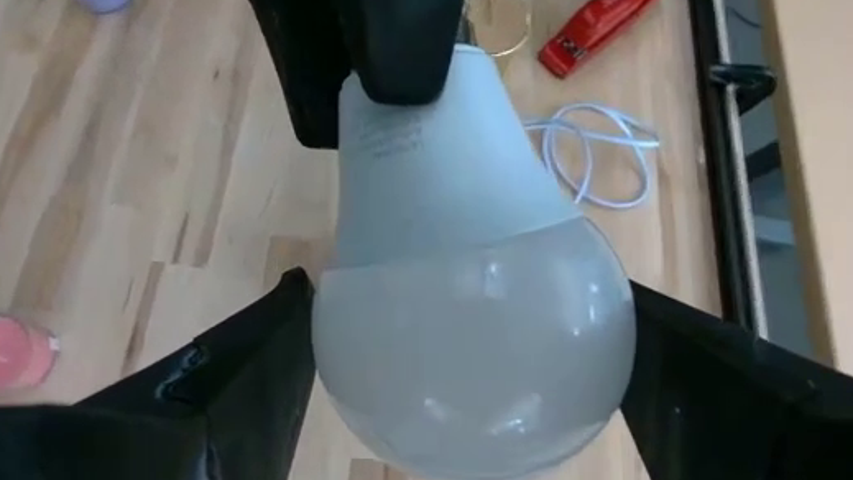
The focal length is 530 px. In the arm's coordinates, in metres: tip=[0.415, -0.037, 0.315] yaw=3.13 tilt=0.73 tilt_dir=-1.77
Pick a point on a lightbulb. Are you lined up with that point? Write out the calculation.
Lightbulb: pixel (474, 334)
Spot straight below the gripper: (461, 296)
Offset right in the image ≈ -0.005 m (measured parallel to the ground, though from here the point appears right of the landing spot)
Offset up in the image ≈ -0.011 m
Image right, in the arm's axes = (cos(yaw), sin(yaw)) = (cos(3.13), sin(3.13)) = (-1.000, 0.012)
Image up, in the arm's axes = (-sin(yaw), cos(yaw)) = (-0.012, -1.000)
Move = offset right × image right + offset up × image up = -0.005 × (-1.000, 0.012) + (-0.011) × (-0.012, -1.000) = (0.005, 0.011) m
Goal = tip + move = (0.415, -0.037) + (0.005, 0.011) = (0.420, -0.026) m
Distance to move = √(0.005² + 0.011²) = 0.012 m
Lined up (within 0.02 m)? 0.012 < 0.02, so yes
